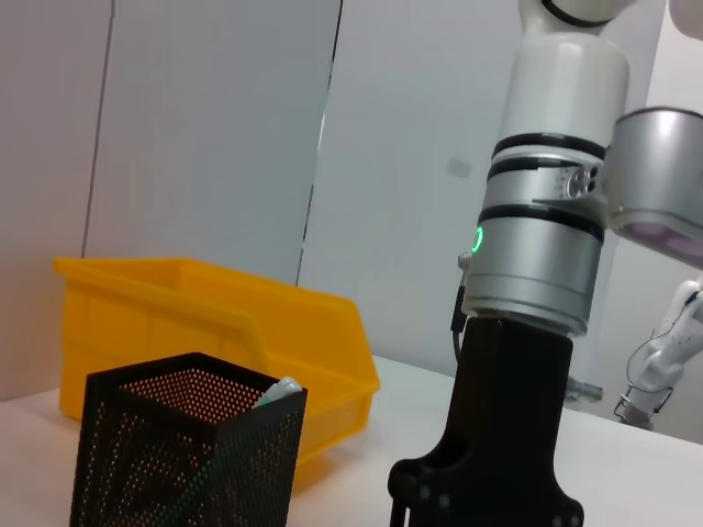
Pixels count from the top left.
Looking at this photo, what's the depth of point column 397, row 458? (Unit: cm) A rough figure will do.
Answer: 55 cm
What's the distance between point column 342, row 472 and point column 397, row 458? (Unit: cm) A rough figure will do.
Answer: 6 cm
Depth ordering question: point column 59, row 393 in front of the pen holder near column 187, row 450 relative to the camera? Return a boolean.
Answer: false
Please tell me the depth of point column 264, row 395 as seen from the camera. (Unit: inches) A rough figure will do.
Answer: 12 in
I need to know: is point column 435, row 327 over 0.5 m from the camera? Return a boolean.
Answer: true
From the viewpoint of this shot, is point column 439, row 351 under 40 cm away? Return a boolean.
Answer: false
